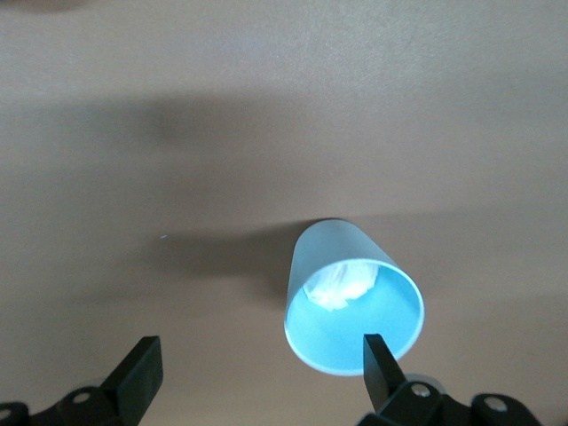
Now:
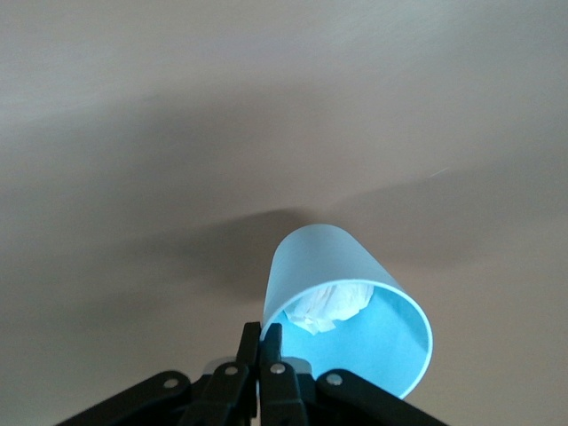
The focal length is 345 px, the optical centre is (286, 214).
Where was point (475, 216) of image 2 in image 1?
[204, 283]
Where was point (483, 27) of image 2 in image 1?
[181, 110]
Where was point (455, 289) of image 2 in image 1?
[197, 349]
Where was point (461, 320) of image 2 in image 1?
[210, 379]
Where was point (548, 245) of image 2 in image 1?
[279, 316]
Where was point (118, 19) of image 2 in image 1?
out of view
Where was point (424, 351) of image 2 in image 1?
moved
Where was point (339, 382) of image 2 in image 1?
on the gripper
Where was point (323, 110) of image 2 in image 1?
[34, 164]
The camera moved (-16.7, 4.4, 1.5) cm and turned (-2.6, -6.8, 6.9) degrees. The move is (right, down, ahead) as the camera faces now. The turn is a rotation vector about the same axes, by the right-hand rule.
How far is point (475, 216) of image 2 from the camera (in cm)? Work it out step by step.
In image 1: (204, 283)
Lens distortion: small
Corrected for the turn = (204, 283) rotated by (2.6, 6.8, -6.9) degrees = (254, 272)
Shift in x = 254 − 475 = -221 px
Pixels from centre = 254 − 286 = -32 px
Depth = (focal length × move right − pixels from centre × move ahead) ÷ shift = (345 × (-16.7) − (-32) × 1.5) ÷ (-221) = (-5761.5 − (-48)) ÷ (-221) = -5713.5 ÷ (-221) = 25.9 cm
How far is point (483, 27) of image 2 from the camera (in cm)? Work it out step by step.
In image 1: (181, 110)
Lens distortion: small
Corrected for the turn = (181, 110) rotated by (2.6, 6.8, -6.9) degrees = (211, 107)
Shift in x = 211 − 483 = -272 px
Pixels from centre = 211 − 286 = -75 px
Depth = (focal length × move right − pixels from centre × move ahead) ÷ shift = (345 × (-16.7) − (-75) × 1.5) ÷ (-272) = (-5761.5 − (-112.5)) ÷ (-272) = -5649 ÷ (-272) = 20.8 cm
